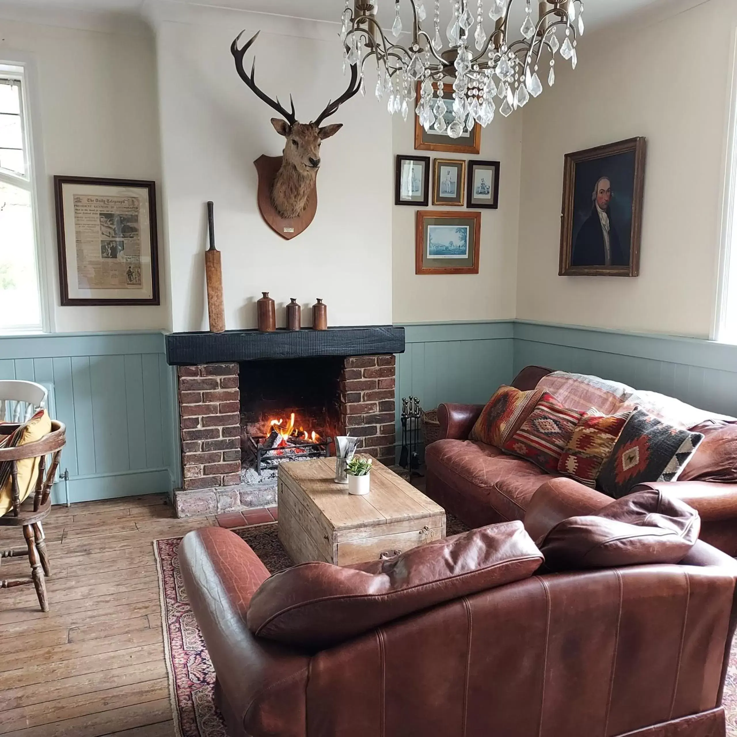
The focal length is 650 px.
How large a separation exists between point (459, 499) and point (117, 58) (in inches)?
124

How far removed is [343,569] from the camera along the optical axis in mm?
1390

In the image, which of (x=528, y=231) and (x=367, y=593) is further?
(x=528, y=231)

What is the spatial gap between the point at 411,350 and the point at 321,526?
7.15 ft

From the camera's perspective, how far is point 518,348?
4883mm

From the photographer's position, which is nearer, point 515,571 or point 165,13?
point 515,571

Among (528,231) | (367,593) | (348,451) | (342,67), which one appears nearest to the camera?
(367,593)

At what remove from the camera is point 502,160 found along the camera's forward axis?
467cm

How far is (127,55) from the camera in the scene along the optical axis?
12.3ft

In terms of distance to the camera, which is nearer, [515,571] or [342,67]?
[515,571]

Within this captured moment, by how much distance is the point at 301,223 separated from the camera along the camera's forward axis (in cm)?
386

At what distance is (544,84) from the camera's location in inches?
176

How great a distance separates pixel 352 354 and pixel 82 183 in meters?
1.86

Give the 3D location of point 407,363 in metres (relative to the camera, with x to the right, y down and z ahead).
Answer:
(0.28, -0.04, 4.63)

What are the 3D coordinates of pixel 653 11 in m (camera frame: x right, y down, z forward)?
(1.53, -1.91, 3.48)

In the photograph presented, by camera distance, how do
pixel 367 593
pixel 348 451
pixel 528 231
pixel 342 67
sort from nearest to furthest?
pixel 367 593, pixel 348 451, pixel 342 67, pixel 528 231

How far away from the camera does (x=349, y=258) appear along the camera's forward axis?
4.02 meters

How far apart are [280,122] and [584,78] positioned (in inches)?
78.4

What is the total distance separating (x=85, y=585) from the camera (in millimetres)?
2943

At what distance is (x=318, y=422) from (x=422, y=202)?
5.48ft

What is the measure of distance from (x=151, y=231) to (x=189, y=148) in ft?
1.94

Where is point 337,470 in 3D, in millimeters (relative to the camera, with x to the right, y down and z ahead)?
(-143, 472, 3002)

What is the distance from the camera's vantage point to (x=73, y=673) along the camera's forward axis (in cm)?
230
